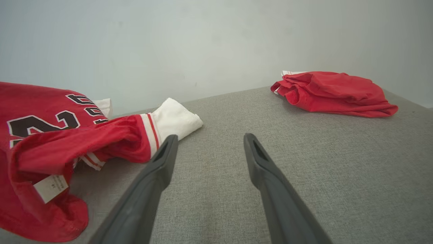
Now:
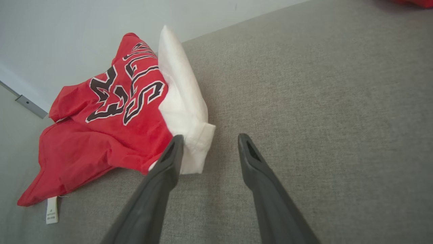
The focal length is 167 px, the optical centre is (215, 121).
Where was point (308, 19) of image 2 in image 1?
[240, 110]
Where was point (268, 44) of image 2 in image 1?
[210, 127]
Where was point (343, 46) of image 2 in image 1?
[256, 137]
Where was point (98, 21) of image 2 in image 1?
[68, 79]
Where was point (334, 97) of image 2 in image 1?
[244, 177]
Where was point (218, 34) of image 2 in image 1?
hidden
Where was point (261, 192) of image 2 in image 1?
on the gripper
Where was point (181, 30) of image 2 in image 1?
[147, 95]
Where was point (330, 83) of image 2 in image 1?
[244, 166]
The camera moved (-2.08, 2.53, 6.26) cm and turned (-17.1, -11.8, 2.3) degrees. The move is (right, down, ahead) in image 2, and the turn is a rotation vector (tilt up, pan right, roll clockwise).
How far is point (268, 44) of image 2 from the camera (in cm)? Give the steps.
Same point in image 1: (210, 127)
Lens distortion: small
Corrected for the turn = (210, 127) rotated by (17.1, 11.8, -2.3) degrees = (245, 75)
Parallax in y = 75 - 44 = 31 px
Pixels from centre = 75 - 121 = -46 px
Depth = (focal length * move down - pixels from centre * move ahead) / parallax = (167 * 2.53 - (-46) * 6.26) / 31 = (422.51 - (-287.96)) / 31 = 710.47 / 31 = 22.9 cm
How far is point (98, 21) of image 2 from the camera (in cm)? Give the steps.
Same point in image 1: (68, 79)
Lens distortion: too large to triangulate
Estimated depth ~ 54.2 cm
